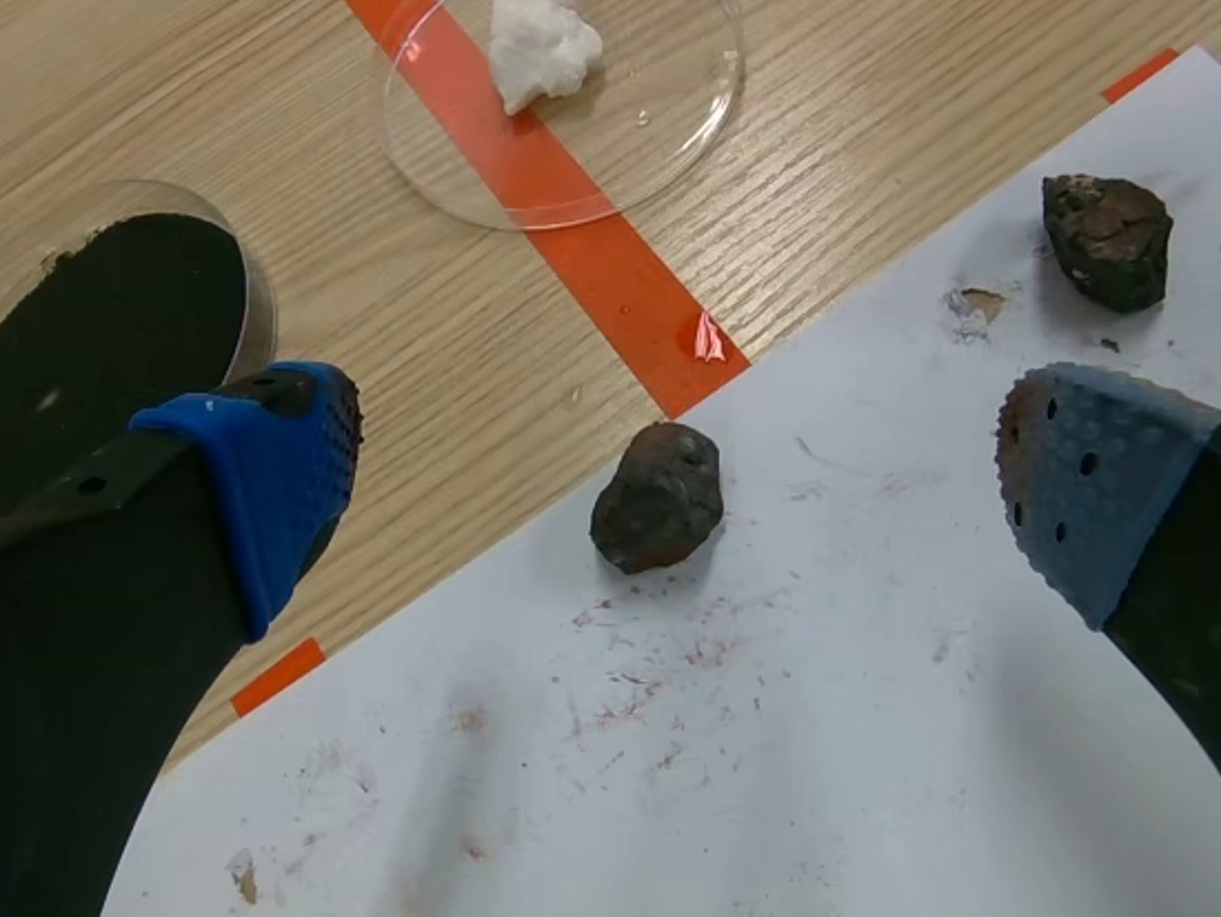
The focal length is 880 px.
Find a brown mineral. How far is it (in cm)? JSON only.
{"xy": [656, 496], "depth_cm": 14.7}
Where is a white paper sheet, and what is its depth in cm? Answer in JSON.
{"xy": [773, 787], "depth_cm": 14.5}
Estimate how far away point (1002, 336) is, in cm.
16.8
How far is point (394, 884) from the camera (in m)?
0.150
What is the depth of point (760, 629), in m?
0.155
